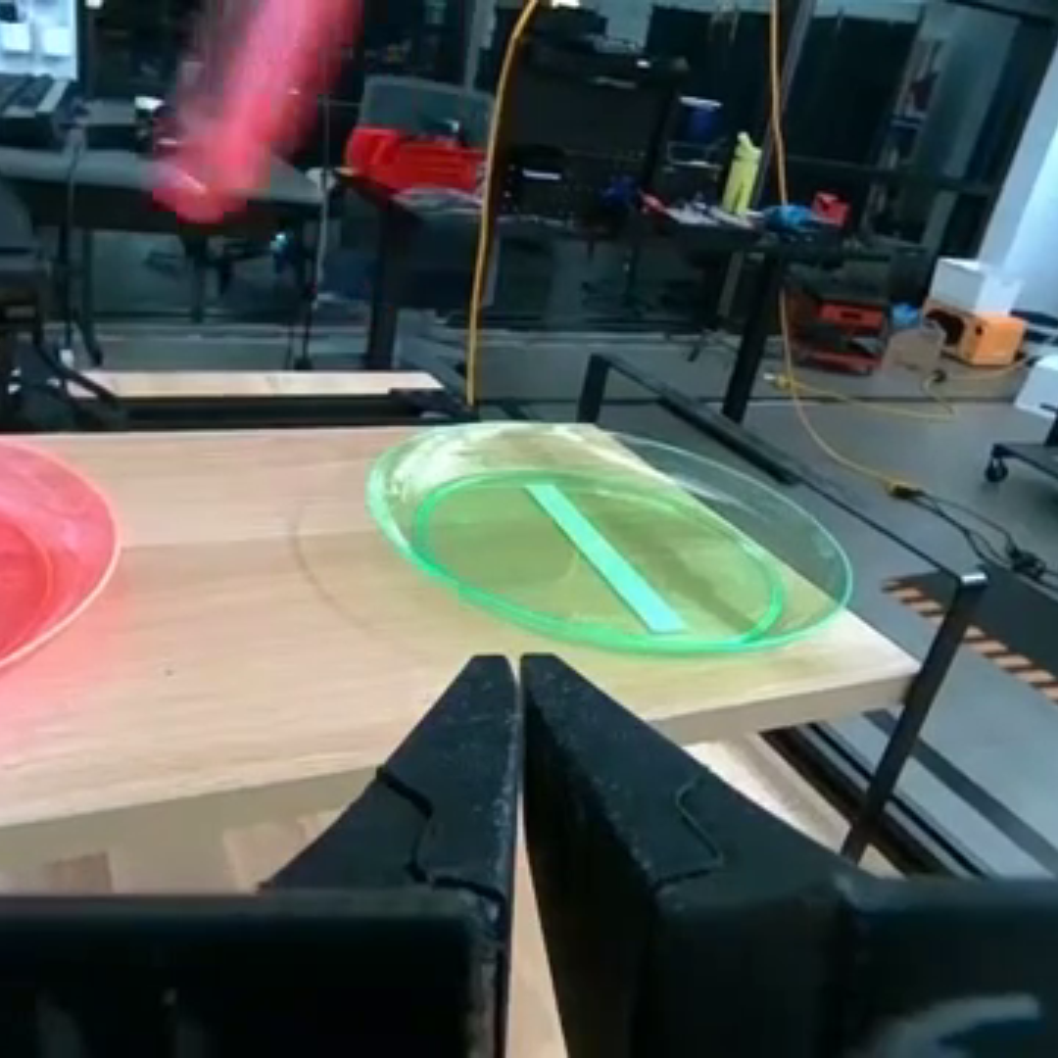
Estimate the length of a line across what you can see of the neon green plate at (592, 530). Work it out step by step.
True span ≈ 15.9 cm
Opposite edges: (368, 486), (847, 593)
Apparent span = √((847 − 368)² + (593 − 486)²) = 491 px
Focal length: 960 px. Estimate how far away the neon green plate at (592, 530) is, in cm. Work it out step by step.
Distance = focal length × true span / apparent span = 960 × 15.9 / 491 = 31.1 cm
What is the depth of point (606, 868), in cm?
6.9
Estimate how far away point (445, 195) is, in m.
2.386
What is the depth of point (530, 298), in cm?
376.4
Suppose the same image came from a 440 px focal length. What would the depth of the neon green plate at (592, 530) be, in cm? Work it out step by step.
Distance = focal length × true span / apparent span = 440 × 15.9 / 491 = 14.2 cm
